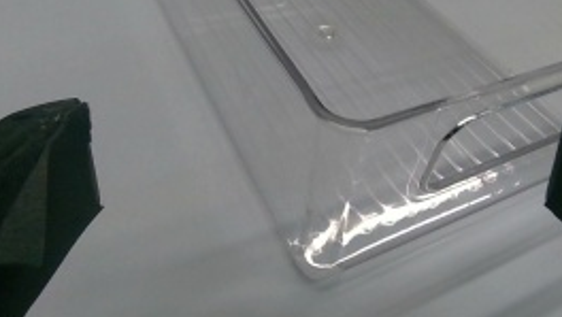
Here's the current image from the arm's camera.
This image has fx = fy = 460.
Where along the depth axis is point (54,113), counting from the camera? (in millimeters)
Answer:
Maybe 78 mm.
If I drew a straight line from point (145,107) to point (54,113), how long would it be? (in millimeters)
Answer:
Looks like 136 mm.
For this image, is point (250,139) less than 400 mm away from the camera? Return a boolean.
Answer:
True
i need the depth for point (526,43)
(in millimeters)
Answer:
It's roughly 264 mm from the lens.
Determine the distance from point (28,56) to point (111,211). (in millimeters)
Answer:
Approximately 109 mm.
